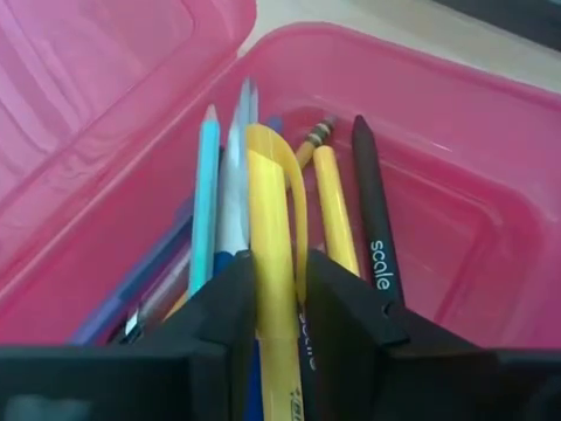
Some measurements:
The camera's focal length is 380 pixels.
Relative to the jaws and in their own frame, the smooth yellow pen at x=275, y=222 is 0.3 cm to the left, 1.7 cm up and 0.3 cm back.
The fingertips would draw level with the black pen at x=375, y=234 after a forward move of 2.8 cm.
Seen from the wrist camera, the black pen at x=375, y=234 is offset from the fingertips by 3.6 cm to the right.
